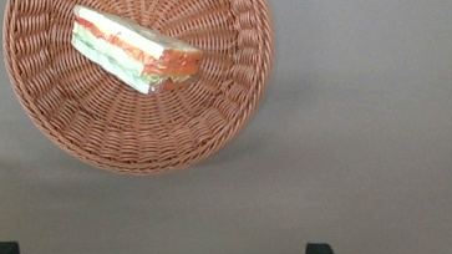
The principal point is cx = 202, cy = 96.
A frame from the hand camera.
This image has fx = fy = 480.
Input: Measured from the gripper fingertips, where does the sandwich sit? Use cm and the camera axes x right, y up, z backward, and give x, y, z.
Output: [-5.4, 9.8, -30.3]
